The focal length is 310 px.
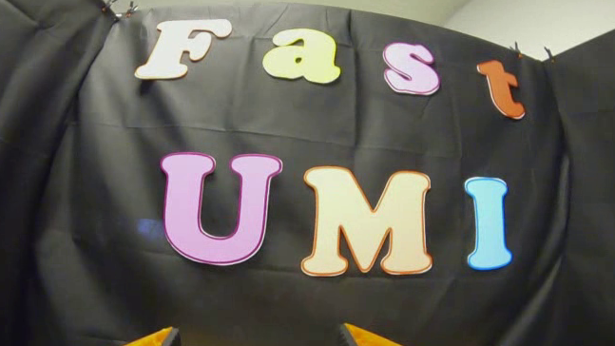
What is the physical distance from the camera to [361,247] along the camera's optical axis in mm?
679

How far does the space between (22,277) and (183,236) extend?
0.516 meters

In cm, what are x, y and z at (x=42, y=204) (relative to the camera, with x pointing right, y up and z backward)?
(-73.4, -8.1, -60.7)

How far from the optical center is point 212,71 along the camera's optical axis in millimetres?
785

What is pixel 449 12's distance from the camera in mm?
1643

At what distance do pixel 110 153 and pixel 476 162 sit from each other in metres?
0.999

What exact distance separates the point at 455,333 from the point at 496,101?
780 millimetres

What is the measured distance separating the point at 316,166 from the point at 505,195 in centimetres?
55.0

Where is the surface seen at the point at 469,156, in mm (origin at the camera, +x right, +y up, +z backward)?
(449, 61, -759)

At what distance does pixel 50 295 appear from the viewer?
555mm

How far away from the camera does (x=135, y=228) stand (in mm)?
653

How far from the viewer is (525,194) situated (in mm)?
739

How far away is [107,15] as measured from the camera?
0.833 m

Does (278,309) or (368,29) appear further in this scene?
(368,29)

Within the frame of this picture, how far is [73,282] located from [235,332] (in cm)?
48.2

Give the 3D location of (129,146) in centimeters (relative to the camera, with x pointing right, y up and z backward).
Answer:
(-46.4, 8.9, -70.3)

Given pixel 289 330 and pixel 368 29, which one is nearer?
pixel 289 330

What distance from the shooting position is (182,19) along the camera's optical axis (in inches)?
33.79

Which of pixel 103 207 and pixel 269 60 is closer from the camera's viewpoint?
pixel 103 207

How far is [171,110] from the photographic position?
73.9 cm

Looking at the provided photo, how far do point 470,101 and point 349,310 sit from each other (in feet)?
2.455
